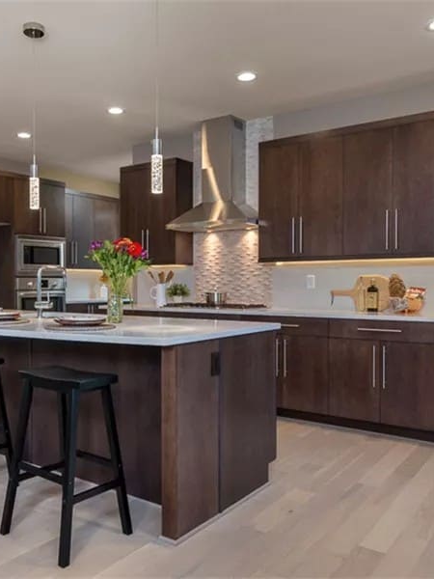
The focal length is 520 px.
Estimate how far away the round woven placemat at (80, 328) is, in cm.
268.0
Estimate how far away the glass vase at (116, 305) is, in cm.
312.7
